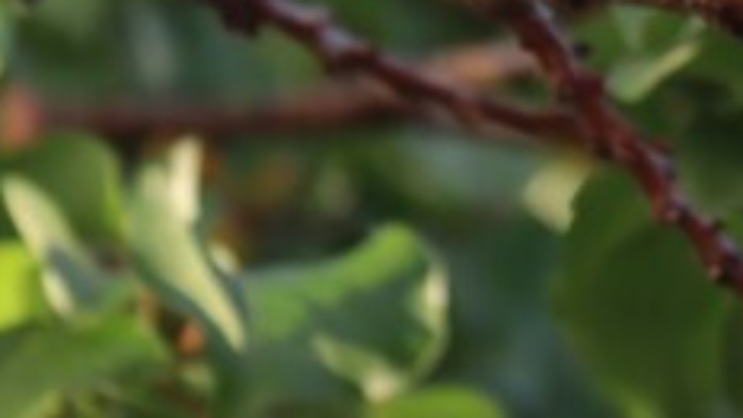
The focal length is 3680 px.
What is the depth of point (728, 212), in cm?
62.9
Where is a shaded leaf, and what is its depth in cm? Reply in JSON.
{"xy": [183, 247], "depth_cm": 67.4}
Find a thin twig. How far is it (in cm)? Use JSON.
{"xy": [387, 68], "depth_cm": 67.1}
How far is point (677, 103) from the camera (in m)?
0.665
